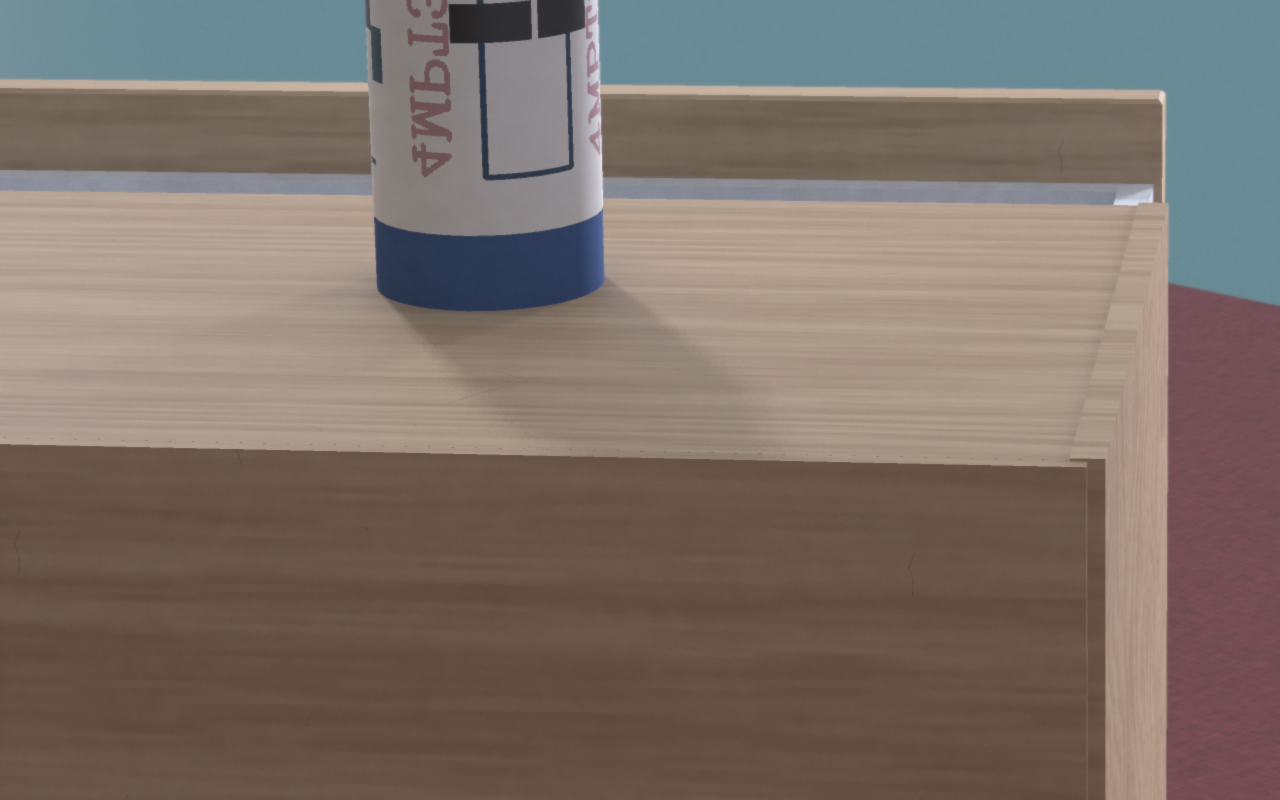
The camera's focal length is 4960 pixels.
Looking at this photo, what's the depth of the surface at (114, 527)? [centimetres] Round it.
Answer: 88 cm
how about the surface at (54, 546), is it farther than 200 cm from the camera
Write 1 for yes and 0 for no.
Answer: 0
Give the depth of the surface at (306, 642) relative to the camera. [centimetres] Round it.
Answer: 88 cm
Next, the distance between the surface at (114, 527) and the surface at (872, 334). [centimetres] Round it.
Answer: 15 cm
Order the surface at (255, 149) and the surface at (177, 692) by distance to the camera: which is closest?
Answer: the surface at (177, 692)
